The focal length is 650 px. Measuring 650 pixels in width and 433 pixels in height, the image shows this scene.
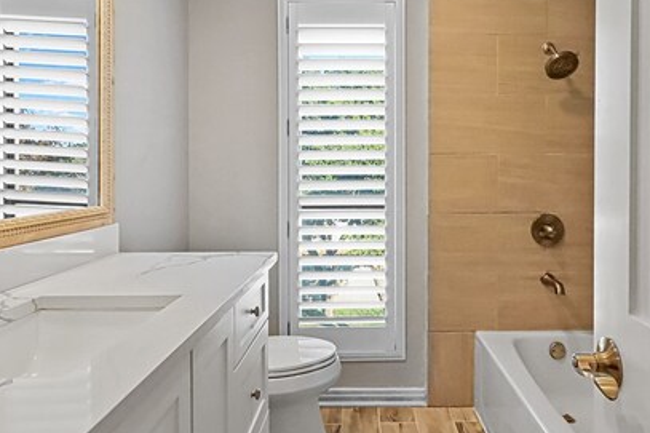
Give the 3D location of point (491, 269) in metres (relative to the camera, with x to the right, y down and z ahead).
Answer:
(0.85, 0.27, 3.31)

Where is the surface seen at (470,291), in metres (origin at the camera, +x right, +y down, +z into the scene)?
(0.75, 0.38, 3.32)

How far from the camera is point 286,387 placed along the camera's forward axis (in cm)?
254

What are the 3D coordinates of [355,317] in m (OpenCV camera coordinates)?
(0.16, 0.51, 3.32)

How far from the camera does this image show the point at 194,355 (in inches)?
54.8

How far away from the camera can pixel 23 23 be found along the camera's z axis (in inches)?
67.6

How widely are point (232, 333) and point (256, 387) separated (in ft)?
1.45

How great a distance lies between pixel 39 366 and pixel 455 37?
248cm

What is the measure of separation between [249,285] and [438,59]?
1862mm

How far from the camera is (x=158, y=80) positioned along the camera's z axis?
287 cm

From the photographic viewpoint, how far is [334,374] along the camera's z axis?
2.71 m

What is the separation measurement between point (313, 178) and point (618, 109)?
2474 millimetres

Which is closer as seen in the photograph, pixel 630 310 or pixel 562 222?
pixel 630 310

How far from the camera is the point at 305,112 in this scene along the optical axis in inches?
129

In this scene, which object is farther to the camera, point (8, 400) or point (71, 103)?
point (71, 103)

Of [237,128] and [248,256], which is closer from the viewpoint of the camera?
[248,256]

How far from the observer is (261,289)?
2184 mm

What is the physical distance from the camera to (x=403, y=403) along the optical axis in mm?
3383

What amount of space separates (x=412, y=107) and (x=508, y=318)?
1187 mm

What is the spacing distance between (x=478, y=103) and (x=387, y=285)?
1035 mm

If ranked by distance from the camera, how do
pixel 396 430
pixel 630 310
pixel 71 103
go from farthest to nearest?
pixel 396 430 > pixel 71 103 > pixel 630 310

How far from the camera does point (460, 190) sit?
3283 mm

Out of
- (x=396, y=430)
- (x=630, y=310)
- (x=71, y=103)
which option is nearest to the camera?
(x=630, y=310)
